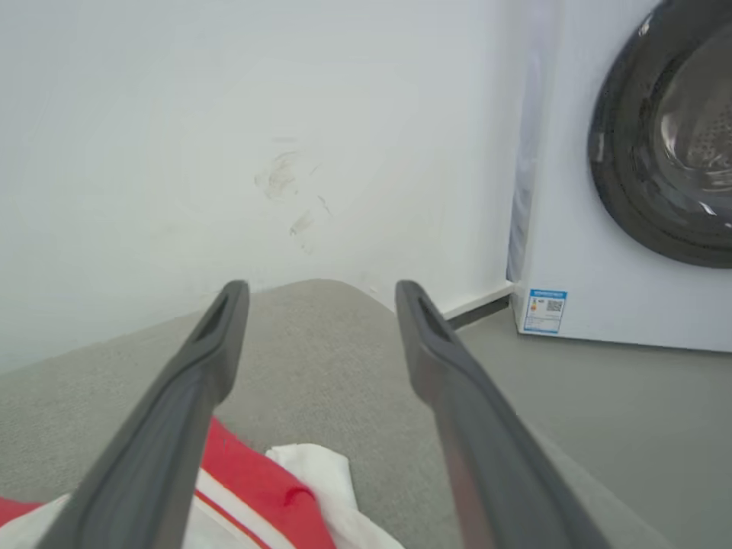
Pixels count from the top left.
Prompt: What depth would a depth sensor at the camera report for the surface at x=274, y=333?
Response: ~15.2 in

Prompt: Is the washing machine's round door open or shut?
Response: The round door looks shut.

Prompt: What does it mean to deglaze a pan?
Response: Loosening browned bits with liquid

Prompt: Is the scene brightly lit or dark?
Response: The scene is brightly and fairly evenly lit.

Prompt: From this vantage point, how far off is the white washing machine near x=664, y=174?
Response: ~23.3 in

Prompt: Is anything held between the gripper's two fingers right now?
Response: No, the fingers are apart with nothing held between them.

